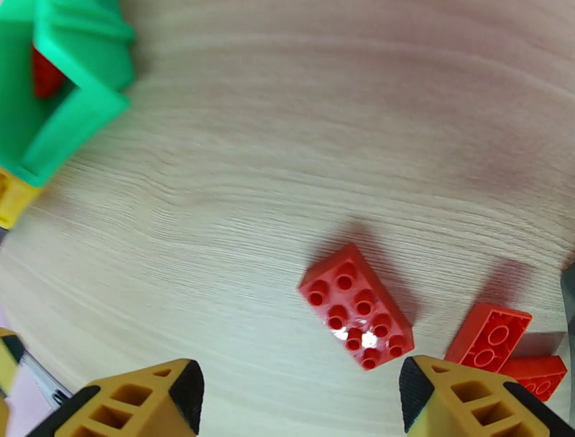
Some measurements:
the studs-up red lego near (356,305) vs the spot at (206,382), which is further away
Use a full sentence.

Of the studs-up red lego near (356,305) and the spot at (206,382), the more distant from the viewpoint is the spot at (206,382).

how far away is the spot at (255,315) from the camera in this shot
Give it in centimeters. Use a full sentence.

In this image, the depth of the spot at (255,315) is roughly 18cm.

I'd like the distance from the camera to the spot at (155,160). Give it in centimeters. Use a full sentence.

The depth of the spot at (155,160) is 16cm.

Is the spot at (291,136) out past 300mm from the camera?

no

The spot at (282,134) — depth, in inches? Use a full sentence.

The camera is separated from the spot at (282,134) by 6in.

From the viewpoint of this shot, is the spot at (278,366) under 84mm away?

no

